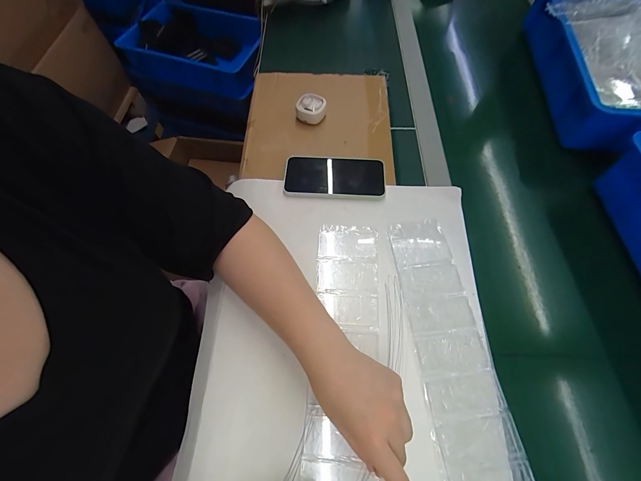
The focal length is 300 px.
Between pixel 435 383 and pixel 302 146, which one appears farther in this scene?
pixel 302 146

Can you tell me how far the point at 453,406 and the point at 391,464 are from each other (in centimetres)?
12.1

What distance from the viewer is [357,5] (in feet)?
2.804

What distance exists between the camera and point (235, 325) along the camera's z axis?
0.389m

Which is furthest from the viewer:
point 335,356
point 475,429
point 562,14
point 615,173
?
point 562,14

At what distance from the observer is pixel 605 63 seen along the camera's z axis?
0.516m

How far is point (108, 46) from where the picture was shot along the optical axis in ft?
5.923

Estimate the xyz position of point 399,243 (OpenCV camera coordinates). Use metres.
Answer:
(0.113, 0.004, 0.432)

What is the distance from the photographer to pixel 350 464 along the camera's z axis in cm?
32.2

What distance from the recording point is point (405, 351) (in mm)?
373

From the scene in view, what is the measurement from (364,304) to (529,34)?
77.8 centimetres

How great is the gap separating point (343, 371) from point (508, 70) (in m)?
1.109

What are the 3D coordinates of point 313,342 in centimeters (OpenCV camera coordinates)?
(-0.7, 10.3, 30.6)

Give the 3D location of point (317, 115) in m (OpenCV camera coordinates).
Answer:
(-0.005, -0.221, 0.532)

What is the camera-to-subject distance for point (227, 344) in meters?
0.381

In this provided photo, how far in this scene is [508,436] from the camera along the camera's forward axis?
0.330m

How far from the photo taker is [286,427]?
33.4 cm

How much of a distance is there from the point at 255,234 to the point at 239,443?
0.751 feet

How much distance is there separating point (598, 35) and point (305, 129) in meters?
0.541

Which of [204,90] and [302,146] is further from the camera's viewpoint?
[204,90]

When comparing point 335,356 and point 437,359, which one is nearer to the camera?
point 335,356

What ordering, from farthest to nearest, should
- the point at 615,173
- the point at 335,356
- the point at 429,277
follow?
the point at 615,173, the point at 429,277, the point at 335,356

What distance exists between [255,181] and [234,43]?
2.922 ft
